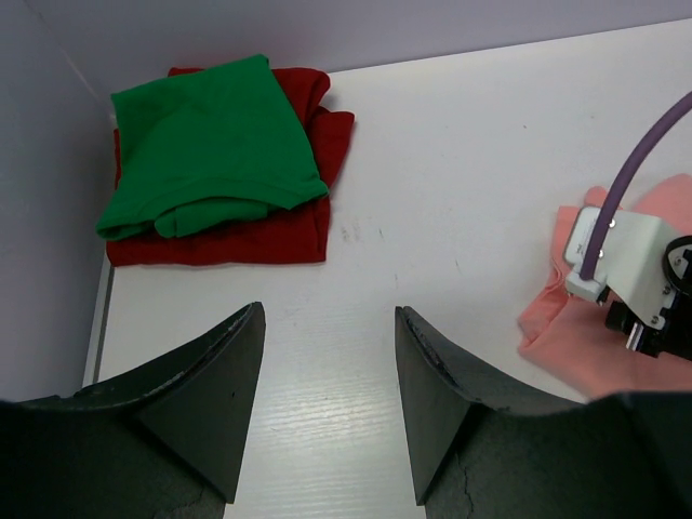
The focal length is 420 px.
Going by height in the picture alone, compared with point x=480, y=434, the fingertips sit higher.
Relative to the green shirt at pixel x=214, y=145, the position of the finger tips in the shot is lower.
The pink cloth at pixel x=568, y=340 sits 30 cm from the gripper's fingertips.
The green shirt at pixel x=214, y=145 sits 36 cm from the gripper's fingertips.
